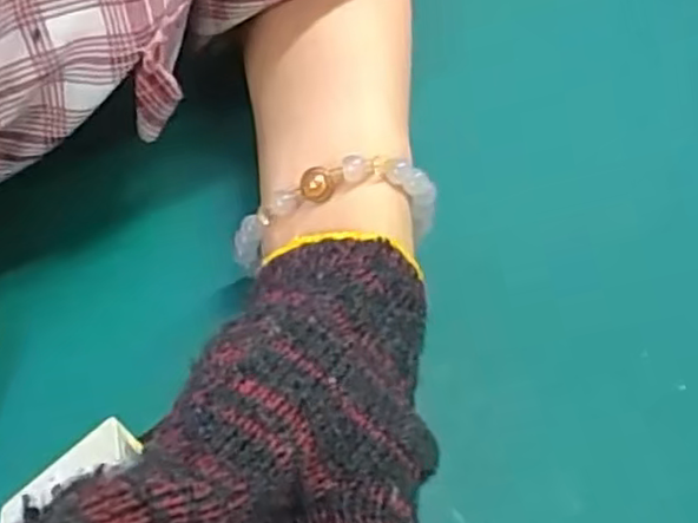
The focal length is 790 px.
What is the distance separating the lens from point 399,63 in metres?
0.28

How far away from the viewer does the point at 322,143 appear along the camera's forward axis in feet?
0.83

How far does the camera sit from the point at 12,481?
23.6 centimetres

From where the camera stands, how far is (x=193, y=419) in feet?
0.53

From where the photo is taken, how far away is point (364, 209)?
235 millimetres

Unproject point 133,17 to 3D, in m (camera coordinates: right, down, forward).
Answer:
(-0.063, -0.071, 0.224)

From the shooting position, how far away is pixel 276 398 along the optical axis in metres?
0.16

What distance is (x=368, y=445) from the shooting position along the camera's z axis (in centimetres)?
17.4

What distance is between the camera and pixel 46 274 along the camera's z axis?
27.1cm

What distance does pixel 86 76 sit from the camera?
0.23 meters

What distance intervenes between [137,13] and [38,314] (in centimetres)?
10.8

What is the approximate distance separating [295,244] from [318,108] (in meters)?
0.06

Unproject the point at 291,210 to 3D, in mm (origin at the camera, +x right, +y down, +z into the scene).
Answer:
(-18, -16, 245)

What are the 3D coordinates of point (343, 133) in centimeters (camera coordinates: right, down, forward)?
(-0.2, -4.1, 25.4)
